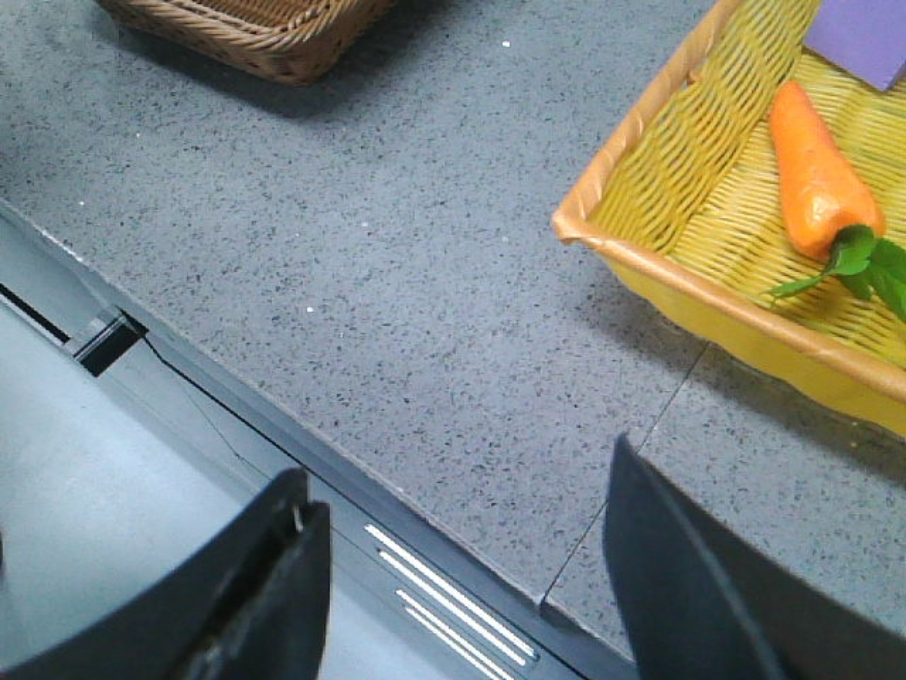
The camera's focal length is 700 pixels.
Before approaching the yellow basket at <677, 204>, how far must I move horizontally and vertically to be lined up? 4.3 inches right; 0.1 inches up
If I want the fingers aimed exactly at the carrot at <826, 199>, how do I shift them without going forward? 6.7 inches right; 0.4 inches up
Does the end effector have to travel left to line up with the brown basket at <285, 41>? yes
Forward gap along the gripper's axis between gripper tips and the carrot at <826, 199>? 9.1 inches
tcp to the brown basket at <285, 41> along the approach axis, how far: 12.5 inches
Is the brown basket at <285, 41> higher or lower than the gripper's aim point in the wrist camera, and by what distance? 3.2 inches up
